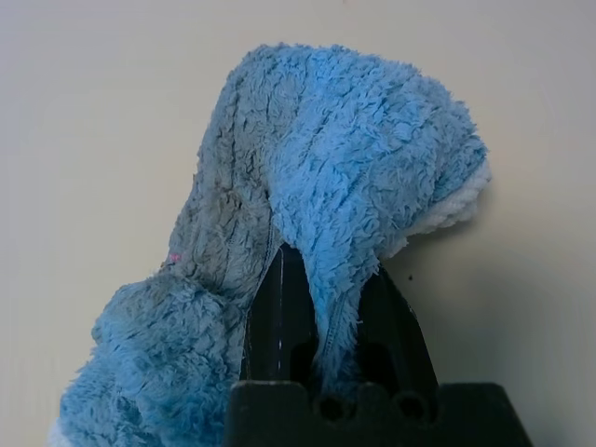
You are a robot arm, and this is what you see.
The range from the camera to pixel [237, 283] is 0.107 m.
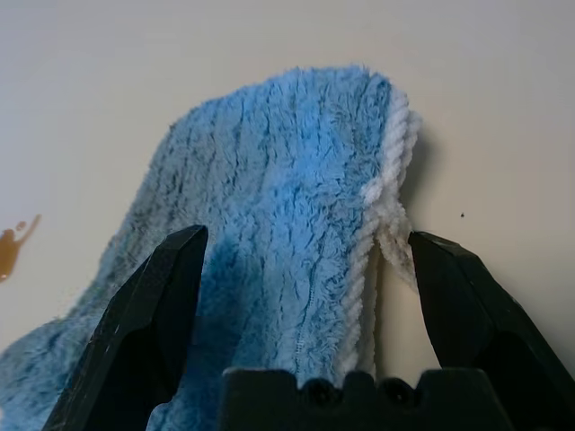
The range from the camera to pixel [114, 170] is 0.222 m.
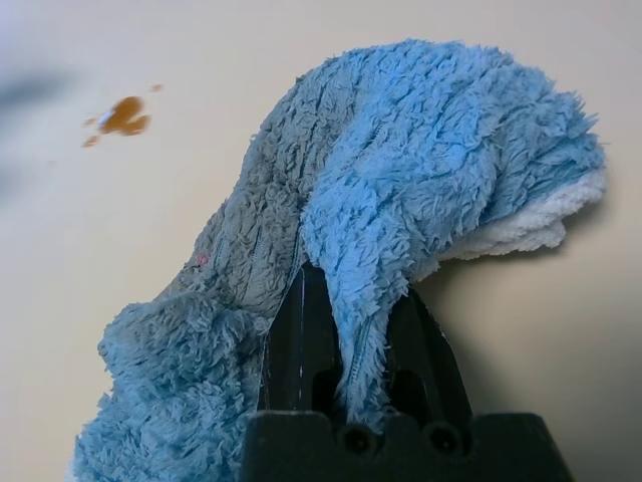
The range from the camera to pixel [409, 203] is 0.091 m.
